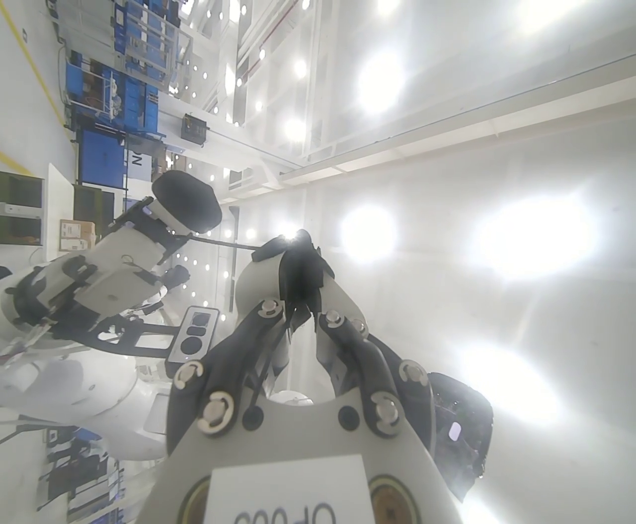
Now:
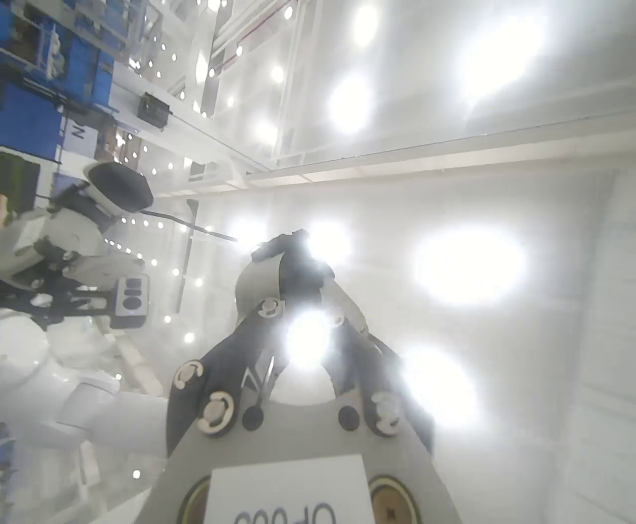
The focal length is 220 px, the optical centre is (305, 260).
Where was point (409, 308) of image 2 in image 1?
[467, 295]
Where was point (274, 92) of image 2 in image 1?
[298, 87]
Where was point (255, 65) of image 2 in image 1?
[278, 65]
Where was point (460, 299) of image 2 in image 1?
[531, 282]
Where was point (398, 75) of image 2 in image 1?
[432, 38]
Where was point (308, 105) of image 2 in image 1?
[334, 93]
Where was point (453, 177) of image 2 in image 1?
[511, 141]
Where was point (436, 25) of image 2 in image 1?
out of view
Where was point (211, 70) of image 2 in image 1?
[239, 80]
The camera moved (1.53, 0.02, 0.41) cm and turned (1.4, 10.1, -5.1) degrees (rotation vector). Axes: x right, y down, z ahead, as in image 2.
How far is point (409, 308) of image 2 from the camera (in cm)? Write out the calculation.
In image 1: (467, 295)
Lens distortion: small
Without the rotation = (467, 295) rotated by (-1.4, -10.1, 5.1) degrees = (411, 308)
Disparity in x = 411 - 409 = 2 px, too small to triangulate
Depth by eye ≈ 212.1 cm
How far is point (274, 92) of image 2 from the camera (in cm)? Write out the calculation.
In image 1: (298, 87)
Lens distortion: small
Without the rotation = (298, 87) rotated by (-1.4, -10.1, 5.1) degrees = (274, 91)
Disparity in y = 91 - 92 = -1 px, too small to triangulate
Depth by eye ≈ 368.0 cm
